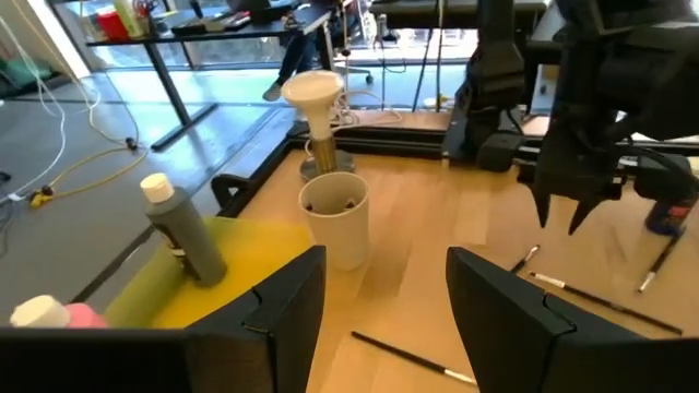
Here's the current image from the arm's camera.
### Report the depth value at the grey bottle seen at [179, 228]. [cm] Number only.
40.3

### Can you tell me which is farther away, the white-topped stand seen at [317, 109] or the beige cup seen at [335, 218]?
white-topped stand

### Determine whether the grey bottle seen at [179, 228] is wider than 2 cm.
yes

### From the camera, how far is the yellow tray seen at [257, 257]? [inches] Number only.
19.4

